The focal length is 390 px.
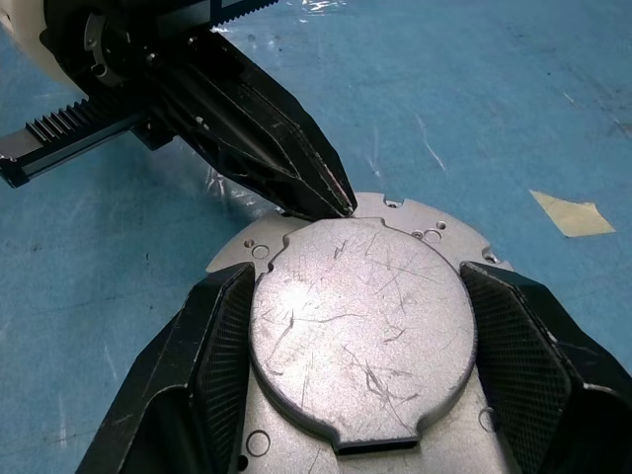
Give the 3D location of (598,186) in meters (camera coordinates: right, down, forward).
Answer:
(0.138, -0.026, 0.184)

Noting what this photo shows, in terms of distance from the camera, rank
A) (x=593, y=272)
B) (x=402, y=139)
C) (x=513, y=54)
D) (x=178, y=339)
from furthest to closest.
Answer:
(x=513, y=54) > (x=402, y=139) > (x=593, y=272) > (x=178, y=339)

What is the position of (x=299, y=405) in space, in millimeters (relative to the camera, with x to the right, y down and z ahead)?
(-2, 33, 77)

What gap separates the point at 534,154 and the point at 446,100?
5.7 cm

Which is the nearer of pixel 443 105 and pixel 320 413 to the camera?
pixel 320 413

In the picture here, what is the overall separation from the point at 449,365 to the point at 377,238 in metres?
0.04

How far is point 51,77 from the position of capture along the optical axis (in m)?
0.12

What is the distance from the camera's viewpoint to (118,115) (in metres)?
0.12

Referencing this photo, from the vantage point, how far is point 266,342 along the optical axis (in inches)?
3.37

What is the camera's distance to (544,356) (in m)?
0.07

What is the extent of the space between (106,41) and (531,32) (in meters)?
0.28

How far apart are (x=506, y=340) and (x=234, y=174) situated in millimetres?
83

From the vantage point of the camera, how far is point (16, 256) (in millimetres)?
158

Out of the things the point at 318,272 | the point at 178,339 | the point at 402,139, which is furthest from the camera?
the point at 402,139

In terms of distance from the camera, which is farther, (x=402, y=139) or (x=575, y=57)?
(x=575, y=57)

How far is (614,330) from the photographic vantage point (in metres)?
0.14

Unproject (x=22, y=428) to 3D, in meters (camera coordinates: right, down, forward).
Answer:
(-0.090, 0.059, 0.120)

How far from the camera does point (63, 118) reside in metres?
0.12

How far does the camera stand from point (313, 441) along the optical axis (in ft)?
0.25

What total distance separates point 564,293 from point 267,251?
0.388 ft

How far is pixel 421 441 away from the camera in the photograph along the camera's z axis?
3.00 inches

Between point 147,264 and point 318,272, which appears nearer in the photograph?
point 318,272
